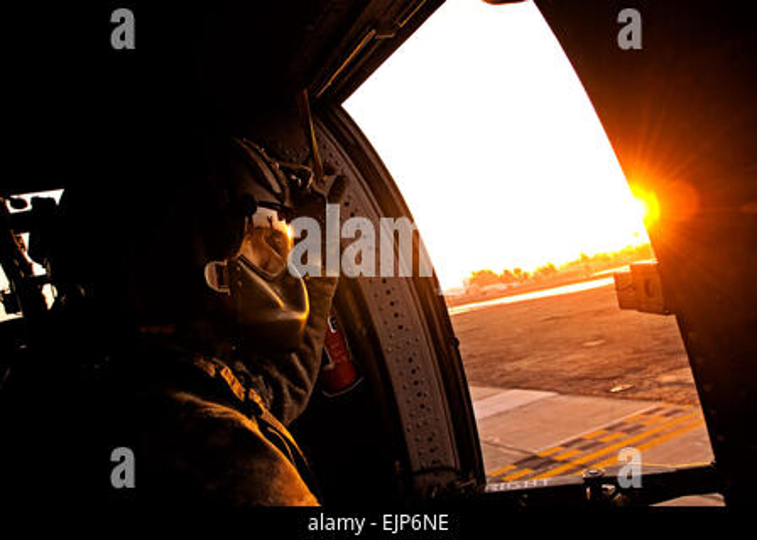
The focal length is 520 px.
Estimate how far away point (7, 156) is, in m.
1.11
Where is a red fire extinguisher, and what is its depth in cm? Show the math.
Pixel: (337, 361)
Edges: (332, 309), (340, 394)
Apparent size = √((340 − 332)² + (394 − 309)²) = 85 px
Physical size ≈ 20.0 cm
Depth = focal length × physical size ÷ apparent size = 520 × 20.0 ÷ 85 = 122.4 cm
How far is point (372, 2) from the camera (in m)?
0.84
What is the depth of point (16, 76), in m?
0.90
